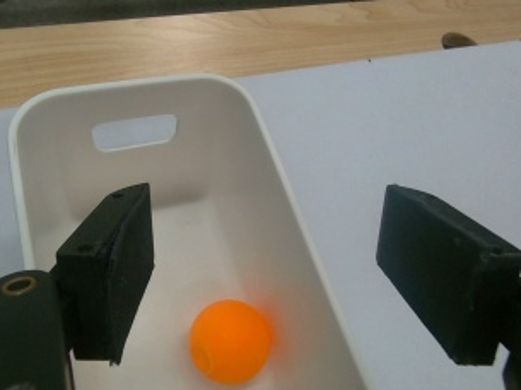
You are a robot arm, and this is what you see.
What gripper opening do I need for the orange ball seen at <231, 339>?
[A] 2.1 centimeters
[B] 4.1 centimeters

[B]

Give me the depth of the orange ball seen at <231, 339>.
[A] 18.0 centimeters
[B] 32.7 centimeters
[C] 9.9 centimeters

[A]

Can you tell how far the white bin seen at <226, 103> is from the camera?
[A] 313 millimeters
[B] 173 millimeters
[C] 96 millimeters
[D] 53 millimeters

[B]

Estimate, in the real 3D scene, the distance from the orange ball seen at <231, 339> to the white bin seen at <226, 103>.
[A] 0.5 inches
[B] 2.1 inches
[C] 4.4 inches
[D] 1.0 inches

[C]

